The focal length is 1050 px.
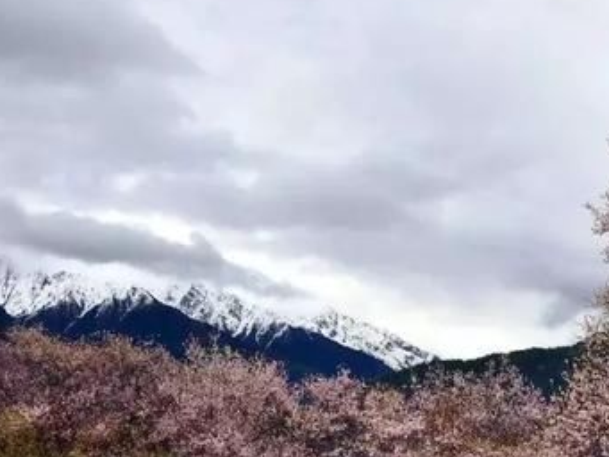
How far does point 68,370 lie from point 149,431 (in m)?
19.9

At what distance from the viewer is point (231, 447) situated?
129 feet

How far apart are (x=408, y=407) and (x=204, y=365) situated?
17192mm

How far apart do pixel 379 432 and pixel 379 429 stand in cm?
22

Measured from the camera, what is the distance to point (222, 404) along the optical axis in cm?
4401

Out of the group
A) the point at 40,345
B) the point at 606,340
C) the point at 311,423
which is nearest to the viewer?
the point at 606,340

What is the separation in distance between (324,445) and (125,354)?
878 inches

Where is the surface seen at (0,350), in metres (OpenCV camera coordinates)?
(-15.01, 6.10, 53.61)

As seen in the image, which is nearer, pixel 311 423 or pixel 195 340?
pixel 311 423

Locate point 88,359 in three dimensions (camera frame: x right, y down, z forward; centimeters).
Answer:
(-1280, 783, 6378)

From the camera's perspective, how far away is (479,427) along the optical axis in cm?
4260

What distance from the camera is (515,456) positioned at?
1260 inches

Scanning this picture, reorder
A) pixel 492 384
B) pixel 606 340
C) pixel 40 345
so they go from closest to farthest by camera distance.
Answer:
pixel 606 340 < pixel 492 384 < pixel 40 345

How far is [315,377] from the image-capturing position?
203ft

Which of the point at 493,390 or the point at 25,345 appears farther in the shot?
the point at 25,345

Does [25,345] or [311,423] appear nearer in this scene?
[311,423]

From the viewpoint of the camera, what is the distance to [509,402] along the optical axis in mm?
53158

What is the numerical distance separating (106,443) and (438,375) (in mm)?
22243

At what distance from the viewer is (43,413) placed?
124ft

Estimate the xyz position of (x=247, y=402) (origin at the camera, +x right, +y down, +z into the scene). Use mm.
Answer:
(-2381, 7300, 44301)

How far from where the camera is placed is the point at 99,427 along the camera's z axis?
3733 cm

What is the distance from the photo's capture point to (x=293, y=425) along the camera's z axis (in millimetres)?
45136

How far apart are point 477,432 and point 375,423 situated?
4.15 m
